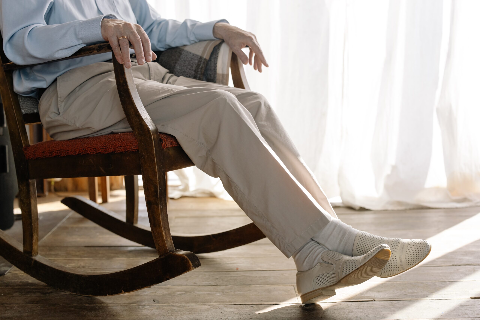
The white slip-on sneaker located at (339, 273) from the red upholstered seat cushion located at (92, 145), distance? Round it. Say it as you would aloud.
Answer: Three feet.
Confirm or deny: the white slip-on sneaker located at (339, 273) is wider than 0.2 feet.
Answer: Yes.
Is the white ankle sock located at (337, 237)'s width under 0.34 feet?
Answer: Yes.
